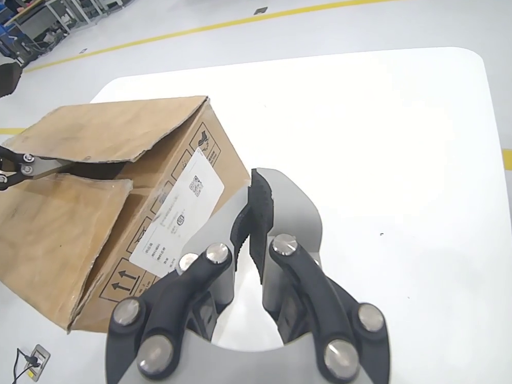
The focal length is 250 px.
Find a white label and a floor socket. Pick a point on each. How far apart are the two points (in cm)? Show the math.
White label: pixel (175, 214), depth ≈ 25.1 cm
Floor socket: pixel (37, 352), depth ≈ 103.0 cm
Gap in the image plane ≈ 111.1 cm
Depth gap = 103.0 − 25.1 = 77.9 cm
Total distance = √(gap in the image plane² + depth gap²) = √(111.1² + 77.9²) = 135.7 cm
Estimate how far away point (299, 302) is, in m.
0.076
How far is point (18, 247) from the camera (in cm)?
22.8
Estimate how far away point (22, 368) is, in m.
1.015
